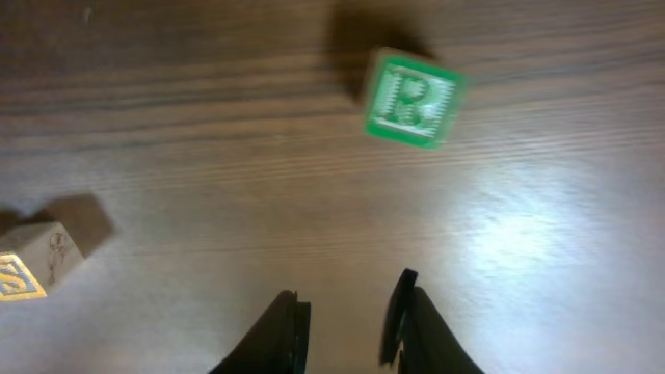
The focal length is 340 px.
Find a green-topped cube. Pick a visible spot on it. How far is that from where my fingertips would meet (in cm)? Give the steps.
Where the fingertips would meet: at (328, 309), depth: about 9.5 cm
Green-topped cube: at (414, 88), depth: about 12.7 cm
Forward = object depth - fingertip depth = 12.7 - 9.5 = 3.2 cm
Right of the fingertips: about 3.2 cm
Down from the fingertips: about -7.2 cm
Total distance = sqrt(forward^2 + right^2 + down^2) = sqrt(3.2^2 + 3.2^2 + (-7.2)^2) = 8.5 cm
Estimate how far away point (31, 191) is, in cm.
19.0
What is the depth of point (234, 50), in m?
0.15
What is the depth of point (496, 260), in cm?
19.7
